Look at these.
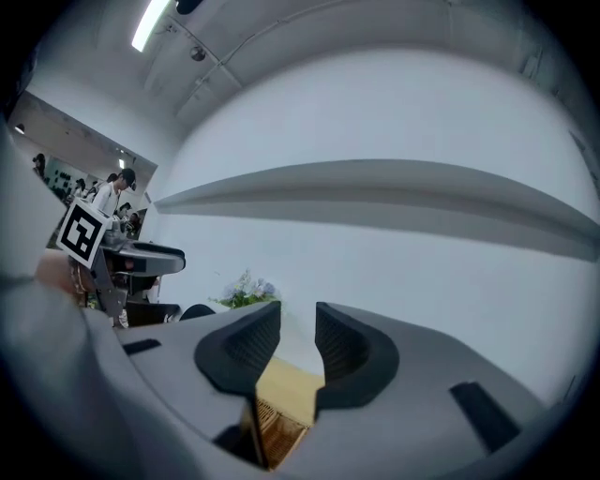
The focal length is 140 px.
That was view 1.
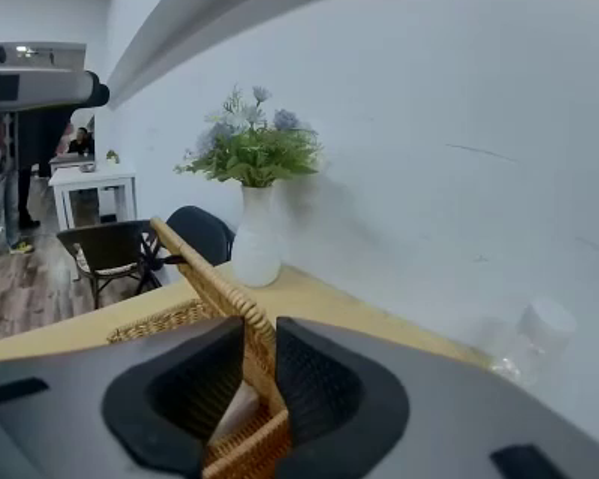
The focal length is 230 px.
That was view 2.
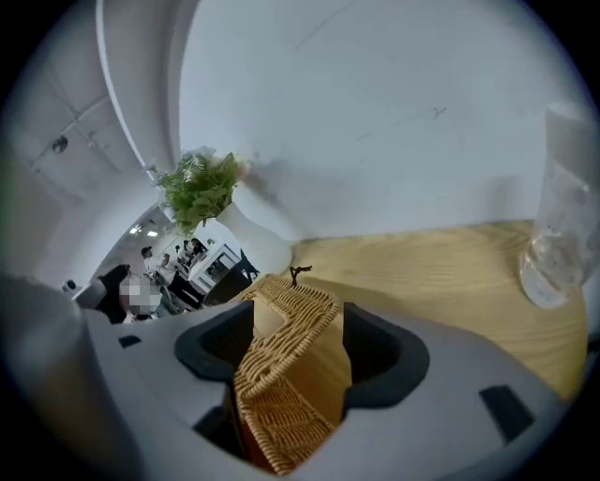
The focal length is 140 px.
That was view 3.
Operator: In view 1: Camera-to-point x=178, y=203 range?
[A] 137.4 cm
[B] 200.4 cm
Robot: A
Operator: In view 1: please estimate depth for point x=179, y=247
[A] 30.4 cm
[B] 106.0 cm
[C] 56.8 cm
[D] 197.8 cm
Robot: B
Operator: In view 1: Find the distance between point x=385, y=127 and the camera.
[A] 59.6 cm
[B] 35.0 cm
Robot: B
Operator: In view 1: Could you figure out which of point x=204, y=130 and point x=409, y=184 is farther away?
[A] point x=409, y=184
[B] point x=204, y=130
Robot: B
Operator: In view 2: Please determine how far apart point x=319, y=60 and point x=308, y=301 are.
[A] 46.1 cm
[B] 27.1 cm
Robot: A
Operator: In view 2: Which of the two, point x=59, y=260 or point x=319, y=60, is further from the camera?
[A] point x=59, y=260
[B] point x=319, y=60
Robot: A
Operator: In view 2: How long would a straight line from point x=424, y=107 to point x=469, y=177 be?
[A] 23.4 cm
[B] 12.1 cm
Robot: B
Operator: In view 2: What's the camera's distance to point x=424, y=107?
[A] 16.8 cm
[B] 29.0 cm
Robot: B
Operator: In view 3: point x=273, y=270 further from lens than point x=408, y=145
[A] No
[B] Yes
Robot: B
